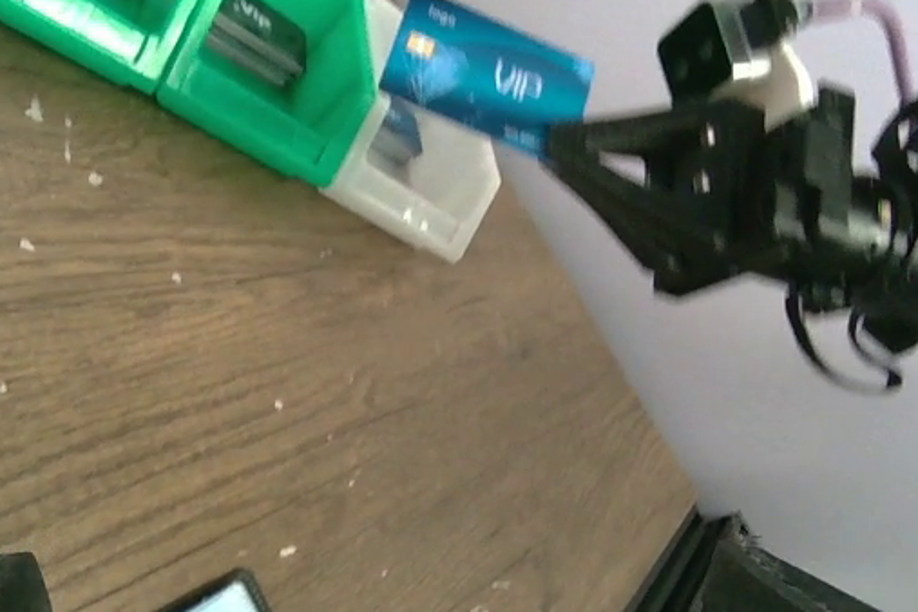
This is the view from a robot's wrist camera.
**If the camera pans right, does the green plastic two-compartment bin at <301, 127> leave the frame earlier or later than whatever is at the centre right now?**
earlier

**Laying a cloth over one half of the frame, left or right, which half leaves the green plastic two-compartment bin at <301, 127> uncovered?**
right

